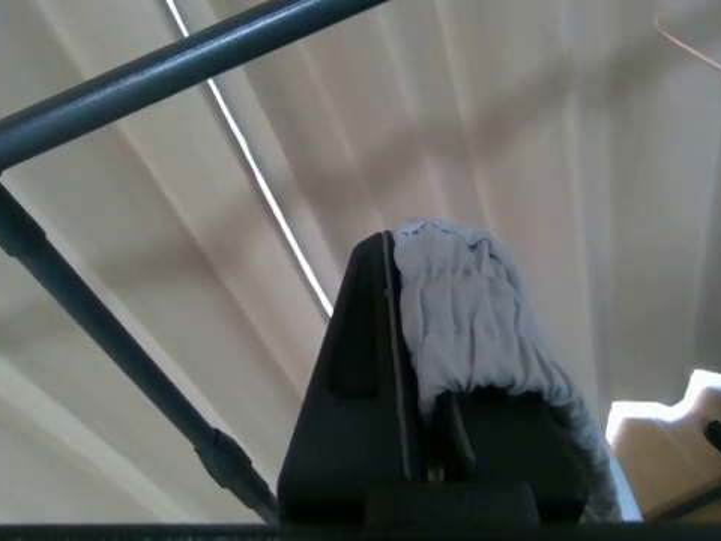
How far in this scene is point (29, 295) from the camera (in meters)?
0.591

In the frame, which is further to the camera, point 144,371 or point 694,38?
point 694,38

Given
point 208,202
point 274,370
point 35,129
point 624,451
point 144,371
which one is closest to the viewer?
point 35,129

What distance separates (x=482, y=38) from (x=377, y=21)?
12.9cm

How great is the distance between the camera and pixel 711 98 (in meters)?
0.656

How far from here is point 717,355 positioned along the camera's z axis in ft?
3.331

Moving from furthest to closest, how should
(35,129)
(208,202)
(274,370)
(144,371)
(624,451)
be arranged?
(624,451) → (274,370) → (208,202) → (144,371) → (35,129)

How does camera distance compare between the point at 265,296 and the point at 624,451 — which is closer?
the point at 265,296

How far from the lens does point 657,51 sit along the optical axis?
0.603 m

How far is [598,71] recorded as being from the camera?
1.970 ft

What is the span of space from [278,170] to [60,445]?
567 millimetres

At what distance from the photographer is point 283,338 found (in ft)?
2.415

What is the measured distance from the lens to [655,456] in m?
1.033

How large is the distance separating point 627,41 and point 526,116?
148 millimetres

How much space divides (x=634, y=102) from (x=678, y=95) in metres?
0.063

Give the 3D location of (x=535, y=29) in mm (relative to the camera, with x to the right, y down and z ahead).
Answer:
(195, -270, 542)

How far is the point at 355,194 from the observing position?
24.35 inches

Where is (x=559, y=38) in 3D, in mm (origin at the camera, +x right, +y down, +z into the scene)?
(226, -265, 552)

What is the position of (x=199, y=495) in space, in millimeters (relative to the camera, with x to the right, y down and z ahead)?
(-293, 406, 886)

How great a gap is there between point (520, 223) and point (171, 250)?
47.5 cm

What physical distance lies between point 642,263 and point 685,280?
102mm

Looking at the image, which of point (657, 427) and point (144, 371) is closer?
point (144, 371)

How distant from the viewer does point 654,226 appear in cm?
77.4
